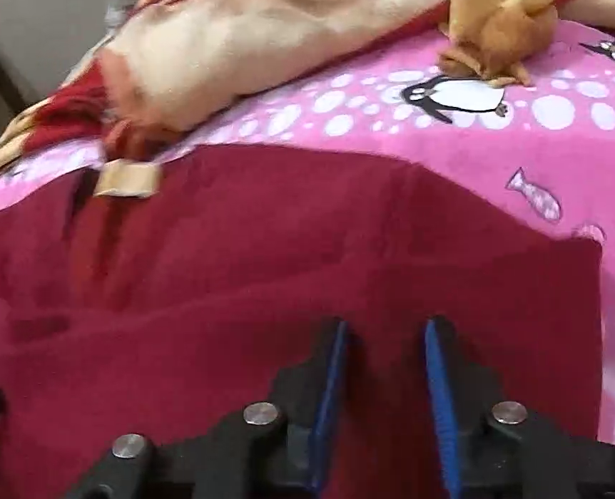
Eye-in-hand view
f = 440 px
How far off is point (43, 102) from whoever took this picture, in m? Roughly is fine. 0.34m
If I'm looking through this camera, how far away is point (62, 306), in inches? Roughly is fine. 9in
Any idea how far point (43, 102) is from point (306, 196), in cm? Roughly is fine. 33cm
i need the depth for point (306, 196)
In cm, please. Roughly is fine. 16cm
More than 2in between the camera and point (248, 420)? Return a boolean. True
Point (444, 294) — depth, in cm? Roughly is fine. 12cm
